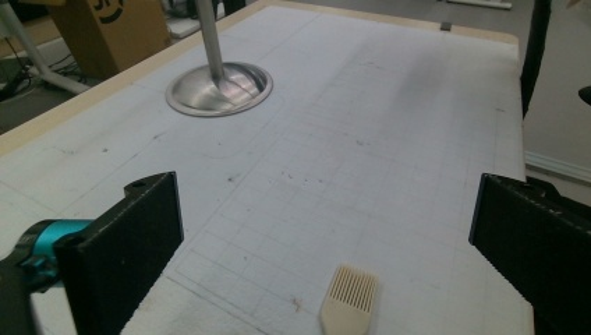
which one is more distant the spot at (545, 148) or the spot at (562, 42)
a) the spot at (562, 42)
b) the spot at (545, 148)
a
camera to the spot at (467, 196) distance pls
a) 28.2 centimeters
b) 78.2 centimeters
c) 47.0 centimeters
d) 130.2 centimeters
a
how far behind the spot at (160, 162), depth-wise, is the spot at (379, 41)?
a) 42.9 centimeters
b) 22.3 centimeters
b
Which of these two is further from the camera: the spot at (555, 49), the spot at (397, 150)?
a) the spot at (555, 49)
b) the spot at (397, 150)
a
